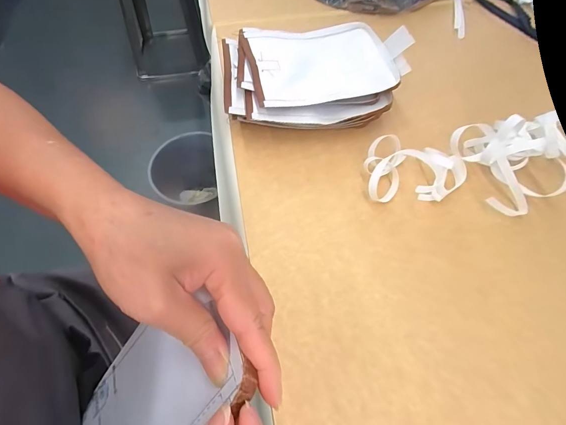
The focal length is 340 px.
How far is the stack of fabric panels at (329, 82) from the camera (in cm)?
43.8
